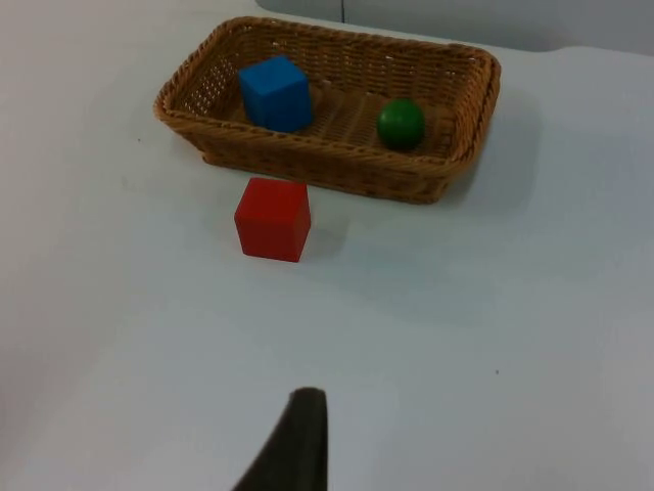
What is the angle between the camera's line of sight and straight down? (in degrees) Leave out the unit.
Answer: 42
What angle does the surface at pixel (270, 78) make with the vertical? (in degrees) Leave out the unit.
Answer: 90
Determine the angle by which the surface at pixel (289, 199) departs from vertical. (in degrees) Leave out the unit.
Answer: 89
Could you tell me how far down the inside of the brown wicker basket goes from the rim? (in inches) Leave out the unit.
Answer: 2.0
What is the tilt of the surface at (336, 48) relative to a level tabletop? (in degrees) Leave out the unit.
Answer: 72
